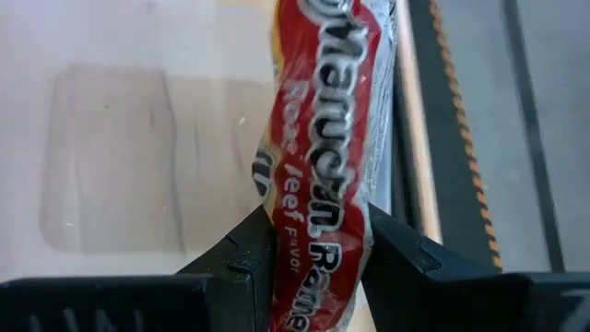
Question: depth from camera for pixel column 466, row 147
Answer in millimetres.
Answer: Pixel column 466, row 147 sits about 222 mm away.

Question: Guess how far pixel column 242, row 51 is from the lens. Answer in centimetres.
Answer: Somewhere near 19.7 cm.

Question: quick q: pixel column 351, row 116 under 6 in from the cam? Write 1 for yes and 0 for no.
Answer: 1

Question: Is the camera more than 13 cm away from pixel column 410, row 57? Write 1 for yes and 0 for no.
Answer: 1

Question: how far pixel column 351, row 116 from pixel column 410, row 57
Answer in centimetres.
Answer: approx 17.4 cm

